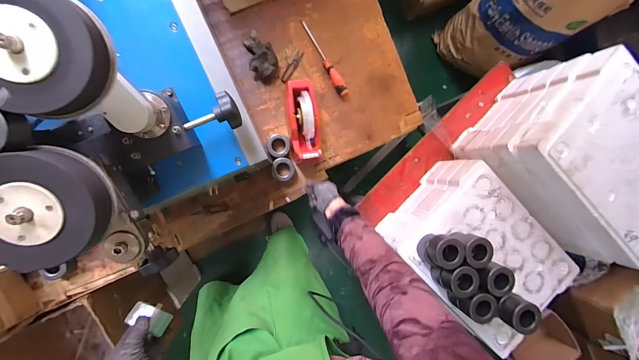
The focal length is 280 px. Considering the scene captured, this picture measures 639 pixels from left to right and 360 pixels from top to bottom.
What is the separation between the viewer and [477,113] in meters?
0.782

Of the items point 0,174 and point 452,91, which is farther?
point 452,91

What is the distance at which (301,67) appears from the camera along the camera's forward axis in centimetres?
73.8

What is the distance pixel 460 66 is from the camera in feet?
4.406

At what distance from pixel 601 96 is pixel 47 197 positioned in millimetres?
899

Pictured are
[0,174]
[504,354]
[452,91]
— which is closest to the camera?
[0,174]

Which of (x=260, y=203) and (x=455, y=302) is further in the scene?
(x=260, y=203)

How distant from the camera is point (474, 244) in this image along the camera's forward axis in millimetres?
559

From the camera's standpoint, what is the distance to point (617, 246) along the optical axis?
22.59 inches

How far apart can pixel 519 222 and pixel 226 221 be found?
71.5 centimetres

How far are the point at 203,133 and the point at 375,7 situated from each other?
22.85 inches

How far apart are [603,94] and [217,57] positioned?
0.755 meters

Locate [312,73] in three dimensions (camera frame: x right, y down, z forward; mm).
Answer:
(-18, -286, 742)

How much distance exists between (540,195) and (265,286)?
66.3 centimetres

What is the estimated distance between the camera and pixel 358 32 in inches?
29.41

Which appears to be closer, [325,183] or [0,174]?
[0,174]

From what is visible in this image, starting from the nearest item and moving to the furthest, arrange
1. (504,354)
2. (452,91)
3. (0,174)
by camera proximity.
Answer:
(0,174), (504,354), (452,91)

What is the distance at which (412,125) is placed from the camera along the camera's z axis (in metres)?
0.792

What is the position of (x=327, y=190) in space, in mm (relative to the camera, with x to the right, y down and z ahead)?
(18, 24, 638)

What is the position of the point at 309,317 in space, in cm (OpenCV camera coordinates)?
(-1.8, 25.3, 50.8)

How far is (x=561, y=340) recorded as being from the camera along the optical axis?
1429 millimetres

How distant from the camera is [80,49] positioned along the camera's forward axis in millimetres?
292

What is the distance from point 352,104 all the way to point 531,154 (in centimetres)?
42.7
